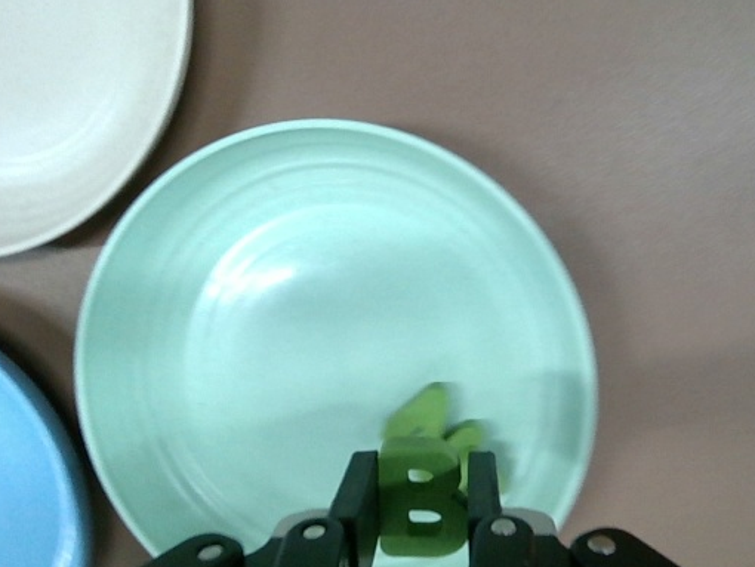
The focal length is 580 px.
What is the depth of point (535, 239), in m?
0.197
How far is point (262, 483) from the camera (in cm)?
24.2
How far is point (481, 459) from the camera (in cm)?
15.1
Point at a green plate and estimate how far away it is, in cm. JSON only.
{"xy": [314, 270], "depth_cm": 23.1}
